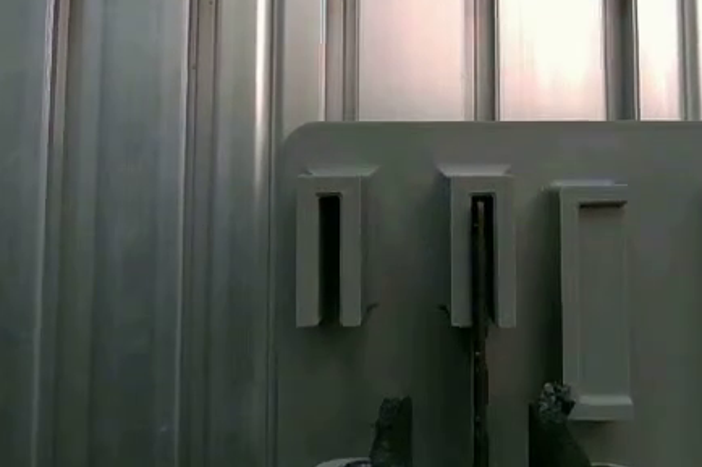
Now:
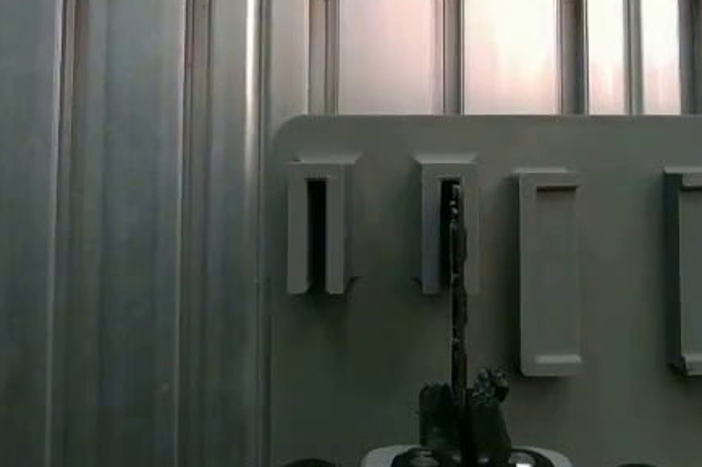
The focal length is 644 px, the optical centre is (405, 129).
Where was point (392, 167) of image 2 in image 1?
[415, 180]
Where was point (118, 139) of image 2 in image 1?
[114, 147]
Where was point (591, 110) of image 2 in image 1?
[641, 115]
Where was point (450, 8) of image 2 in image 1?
[483, 3]
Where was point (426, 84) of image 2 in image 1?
[456, 87]
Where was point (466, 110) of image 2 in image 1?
[501, 116]
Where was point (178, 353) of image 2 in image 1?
[179, 386]
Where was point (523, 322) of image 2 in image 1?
[568, 356]
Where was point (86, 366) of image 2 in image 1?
[76, 400]
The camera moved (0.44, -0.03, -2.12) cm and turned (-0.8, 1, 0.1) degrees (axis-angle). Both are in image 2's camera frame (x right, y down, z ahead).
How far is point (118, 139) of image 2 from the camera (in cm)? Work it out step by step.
In image 1: (114, 147)
Lens distortion: small
Corrected for the turn = (114, 147) rotated by (0.8, -1, -0.1) degrees = (100, 139)
Shift in x = 100 - 118 = -18 px
Pixels from centre = 100 - 405 = -305 px
Depth = (focal length · move right - pixels from centre · move ahead) / shift = (644 · 0.44 - (-305) · (-2.12)) / (-18) = (283.36 - 646.6) / (-18) = -363.24 / (-18) = 20.2 cm
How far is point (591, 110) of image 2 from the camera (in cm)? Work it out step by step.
In image 1: (641, 115)
Lens distortion: small
Corrected for the turn = (641, 115) rotated by (0.8, -1, -0.1) degrees = (628, 106)
Shift in x = 628 - 591 = 37 px
Pixels from centre = 628 - 405 = 223 px
Depth = (focal length · move right - pixels from centre · move ahead) / shift = (644 · 0.44 - 223 · (-2.12)) / 37 = (283.36 - (-472.76)) / 37 = 756.12 / 37 = 20.4 cm
